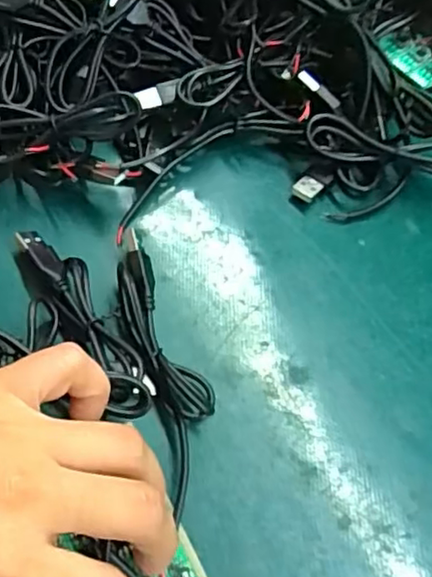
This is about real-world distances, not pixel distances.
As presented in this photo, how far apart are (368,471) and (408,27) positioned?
25.0 cm

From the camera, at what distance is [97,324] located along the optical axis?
0.268 m

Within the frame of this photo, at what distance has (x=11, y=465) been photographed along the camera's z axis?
19.0cm

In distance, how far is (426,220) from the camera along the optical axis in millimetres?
347

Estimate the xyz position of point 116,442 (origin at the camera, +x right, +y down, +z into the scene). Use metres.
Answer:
(-0.035, 0.052, 0.217)

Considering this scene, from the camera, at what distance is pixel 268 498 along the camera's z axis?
274 mm

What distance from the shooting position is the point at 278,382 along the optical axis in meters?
0.295

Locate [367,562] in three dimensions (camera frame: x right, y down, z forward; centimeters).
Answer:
(5.6, 10.6, 27.1)

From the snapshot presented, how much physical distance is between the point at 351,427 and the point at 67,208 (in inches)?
6.67

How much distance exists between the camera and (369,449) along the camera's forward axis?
291 millimetres

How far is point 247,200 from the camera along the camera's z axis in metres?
0.334

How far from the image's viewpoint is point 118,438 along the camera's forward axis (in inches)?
8.60

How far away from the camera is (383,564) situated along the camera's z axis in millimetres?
272

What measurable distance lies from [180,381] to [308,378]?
6.0 cm

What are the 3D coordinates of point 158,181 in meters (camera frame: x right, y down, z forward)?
(-0.031, -0.056, 0.324)
